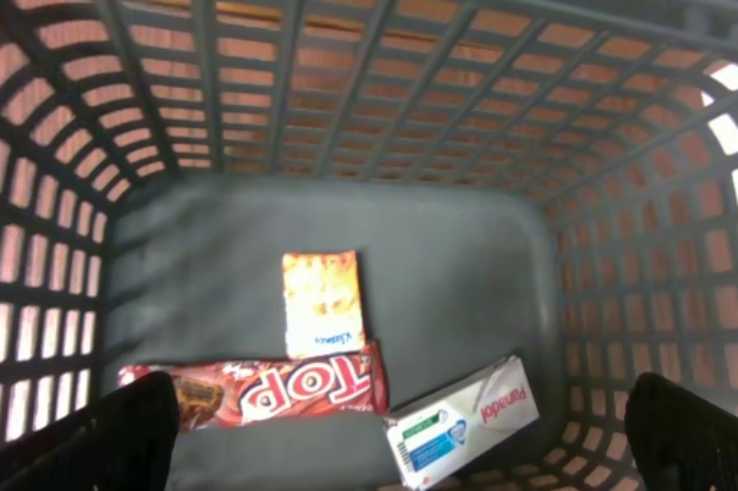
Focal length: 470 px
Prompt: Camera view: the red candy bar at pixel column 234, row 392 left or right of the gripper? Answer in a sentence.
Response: The red candy bar at pixel column 234, row 392 is positioned to the gripper's left.

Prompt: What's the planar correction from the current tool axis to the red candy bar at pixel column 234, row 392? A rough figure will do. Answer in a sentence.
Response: To center the red candy bar at pixel column 234, row 392 on the tool axis, the gripper moves 11 cm to the left and 16 cm down.

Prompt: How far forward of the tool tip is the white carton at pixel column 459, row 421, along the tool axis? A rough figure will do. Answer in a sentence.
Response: The approach-axis offset between the TCP and the white carton at pixel column 459, row 421 is 17 cm.

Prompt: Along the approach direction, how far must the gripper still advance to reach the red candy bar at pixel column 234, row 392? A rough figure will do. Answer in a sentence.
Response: Only counting the approach direction, the red candy bar at pixel column 234, row 392 is forward of the fingertip plane by 16 cm.

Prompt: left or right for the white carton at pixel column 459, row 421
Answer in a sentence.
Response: The side of the gripper that the white carton at pixel column 459, row 421 is on is the right.

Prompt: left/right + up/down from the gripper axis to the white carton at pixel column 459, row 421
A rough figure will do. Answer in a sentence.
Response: The alignment correction needed for the white carton at pixel column 459, row 421 in the gripper's own frame is 4 cm to the right and 20 cm down.

